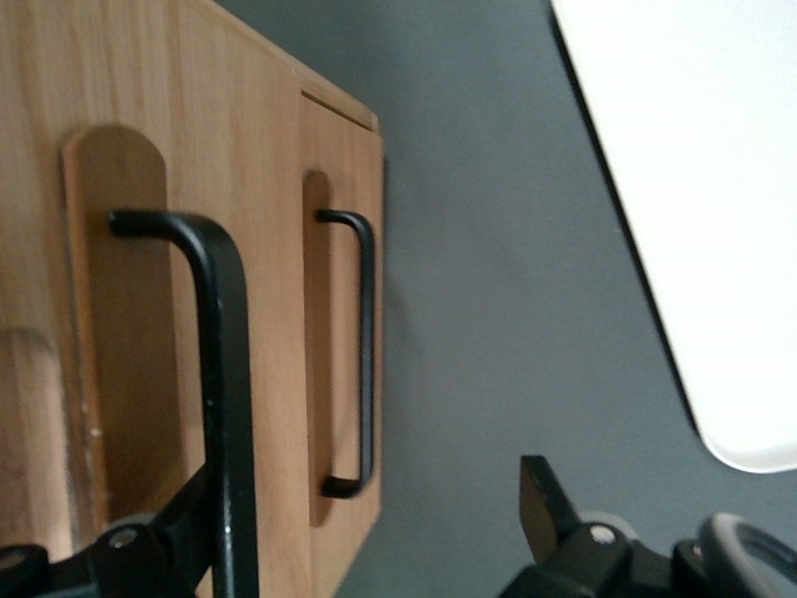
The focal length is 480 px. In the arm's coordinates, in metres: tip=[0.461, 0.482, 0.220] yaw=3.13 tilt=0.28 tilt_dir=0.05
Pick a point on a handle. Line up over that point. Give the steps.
Handle: at (336, 486)
Where the gripper would land: (477, 323)
Gap right in the picture ≈ -0.065 m
Gap up in the picture ≈ -0.077 m
Picture right, in the arm's axes = (cos(yaw), sin(yaw)) = (cos(3.13), sin(3.13)) = (-1.000, 0.012)
Picture up, in the arm's axes = (-sin(yaw), cos(yaw)) = (-0.012, -1.000)
Move = gap right × picture right + gap up × picture up = -0.065 × (-1.000, 0.012) + (-0.077) × (-0.012, -1.000) = (0.066, 0.076) m
New position = tip + move = (0.461, 0.482) + (0.066, 0.076) = (0.527, 0.558) m
Length of the move = √(0.066² + 0.076²) = 0.101 m
Lined up already (within 0.02 m)? 0.101 ≥ 0.02, so no
